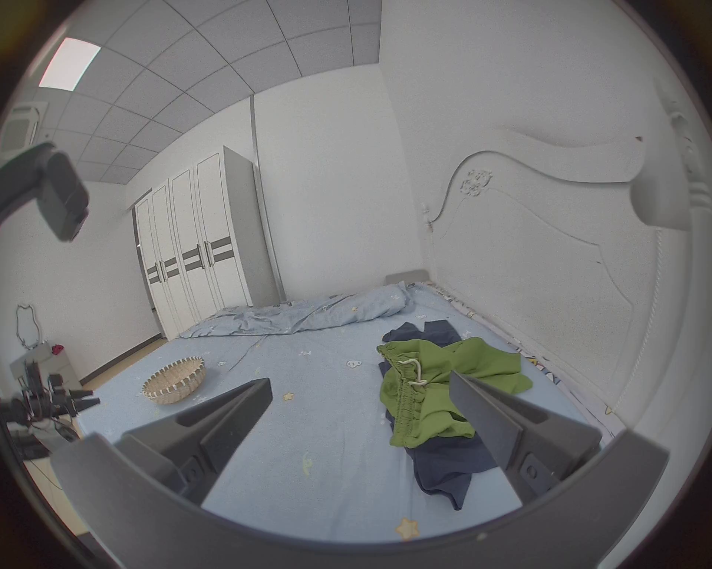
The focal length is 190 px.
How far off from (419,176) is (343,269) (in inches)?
44.36

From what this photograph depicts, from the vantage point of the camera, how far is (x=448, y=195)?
33.49 inches

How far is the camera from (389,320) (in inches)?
35.18

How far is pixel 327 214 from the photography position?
185.3cm

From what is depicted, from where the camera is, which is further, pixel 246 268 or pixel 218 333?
pixel 246 268

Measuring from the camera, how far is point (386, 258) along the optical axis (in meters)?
1.910

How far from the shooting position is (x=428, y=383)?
0.399 metres

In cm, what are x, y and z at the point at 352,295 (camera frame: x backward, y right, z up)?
(-118.2, -1.3, -6.2)

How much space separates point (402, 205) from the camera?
5.872 feet

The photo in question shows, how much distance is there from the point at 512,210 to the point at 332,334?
841 millimetres

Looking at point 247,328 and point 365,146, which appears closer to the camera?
point 247,328

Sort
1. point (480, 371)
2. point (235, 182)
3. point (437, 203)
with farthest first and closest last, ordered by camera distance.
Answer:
point (235, 182) → point (437, 203) → point (480, 371)

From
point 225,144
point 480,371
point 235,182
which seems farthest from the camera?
point 225,144

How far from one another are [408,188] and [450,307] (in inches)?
54.03

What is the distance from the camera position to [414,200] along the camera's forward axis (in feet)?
5.581

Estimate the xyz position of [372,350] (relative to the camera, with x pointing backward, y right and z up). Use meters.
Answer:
(-0.673, 0.065, -0.238)

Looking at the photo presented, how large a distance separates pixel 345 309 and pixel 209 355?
749 millimetres

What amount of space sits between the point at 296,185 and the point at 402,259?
1340 millimetres

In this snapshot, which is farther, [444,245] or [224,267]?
[224,267]

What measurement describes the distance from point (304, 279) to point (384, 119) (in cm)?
189.9

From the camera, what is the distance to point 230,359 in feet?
2.415

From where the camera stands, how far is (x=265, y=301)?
177.1 centimetres

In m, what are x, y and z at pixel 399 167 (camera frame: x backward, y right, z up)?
(-1.702, 0.447, 1.162)
